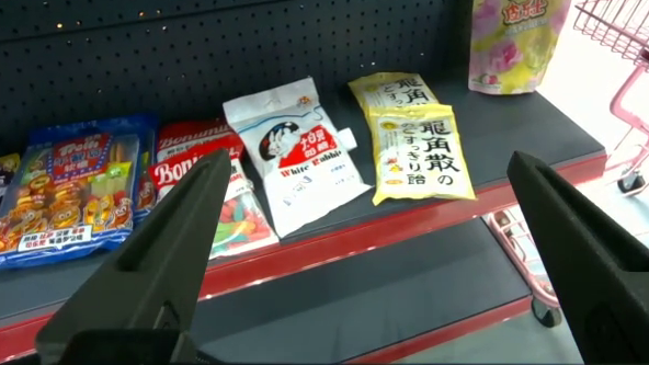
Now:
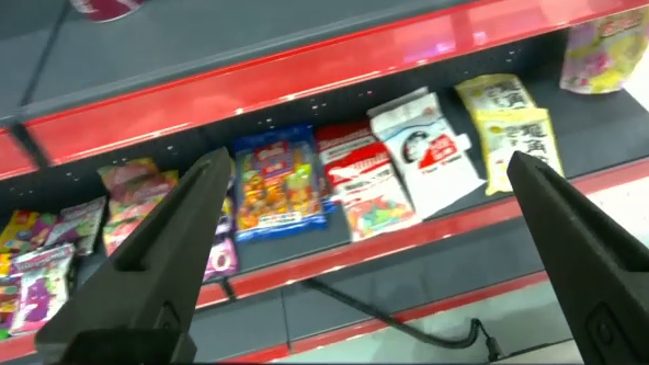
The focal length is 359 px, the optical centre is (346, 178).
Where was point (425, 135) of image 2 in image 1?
[296, 127]
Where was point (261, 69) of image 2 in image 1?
out of view
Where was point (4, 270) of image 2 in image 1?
out of view
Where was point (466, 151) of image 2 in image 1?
[349, 150]
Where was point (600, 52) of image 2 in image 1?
[506, 42]
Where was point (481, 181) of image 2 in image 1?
[366, 186]
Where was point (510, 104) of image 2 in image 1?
[409, 100]
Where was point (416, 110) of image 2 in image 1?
[288, 99]
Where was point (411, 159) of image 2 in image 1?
[272, 155]
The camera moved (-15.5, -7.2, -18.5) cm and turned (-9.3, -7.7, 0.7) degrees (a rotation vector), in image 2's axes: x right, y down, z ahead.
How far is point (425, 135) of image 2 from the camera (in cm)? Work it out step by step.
Same point in image 1: (296, 127)
Lens distortion: small
Without the rotation = (296, 127) rotated by (9.3, 7.7, -0.7) degrees = (343, 67)
Shift in x = 343 − 425 = -82 px
Pixels from centre = 343 − 346 = -3 px
Depth = (focal length × move right − pixels from centre × move ahead) ÷ shift = (359 × (-15.5) − (-3) × (-18.5)) ÷ (-82) = (-5564.5 − 55.5) ÷ (-82) = -5620 ÷ (-82) = 68.5 cm
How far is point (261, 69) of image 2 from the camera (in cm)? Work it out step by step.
Same point in image 1: out of view, so can't triangulate
Depth by eye ≈ 29.5 cm
